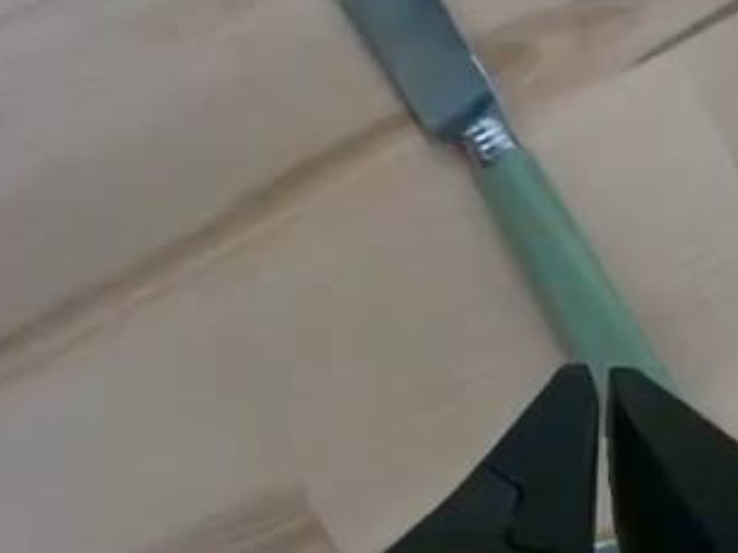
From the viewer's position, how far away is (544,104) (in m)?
0.18

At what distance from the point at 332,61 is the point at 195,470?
9.7 cm

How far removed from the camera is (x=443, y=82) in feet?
0.58

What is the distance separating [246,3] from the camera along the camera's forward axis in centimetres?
17.8

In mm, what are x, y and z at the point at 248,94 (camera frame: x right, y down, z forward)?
(-25, -40, 180)

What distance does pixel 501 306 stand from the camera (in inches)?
7.19

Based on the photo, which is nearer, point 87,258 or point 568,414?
point 568,414

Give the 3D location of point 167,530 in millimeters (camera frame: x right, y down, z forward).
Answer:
(-44, 57, 189)

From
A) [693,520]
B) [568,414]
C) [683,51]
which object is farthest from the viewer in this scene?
[683,51]

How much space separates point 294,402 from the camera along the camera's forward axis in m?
0.19

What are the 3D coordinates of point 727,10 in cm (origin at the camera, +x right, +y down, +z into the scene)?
(8.6, -6.5, 17.5)

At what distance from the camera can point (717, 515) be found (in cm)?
6.1

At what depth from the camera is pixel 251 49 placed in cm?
17.9

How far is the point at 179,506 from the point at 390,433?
0.05 meters

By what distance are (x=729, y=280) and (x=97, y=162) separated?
148 millimetres

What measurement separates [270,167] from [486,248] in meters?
0.05

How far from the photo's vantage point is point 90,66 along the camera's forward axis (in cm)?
18.1

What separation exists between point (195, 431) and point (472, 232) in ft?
0.25

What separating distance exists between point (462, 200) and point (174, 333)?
0.07 m

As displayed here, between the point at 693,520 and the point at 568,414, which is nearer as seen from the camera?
the point at 693,520

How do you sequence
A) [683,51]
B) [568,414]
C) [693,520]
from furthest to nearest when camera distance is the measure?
[683,51]
[568,414]
[693,520]

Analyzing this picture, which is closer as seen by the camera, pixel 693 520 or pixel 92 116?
pixel 693 520

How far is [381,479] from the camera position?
0.19 meters
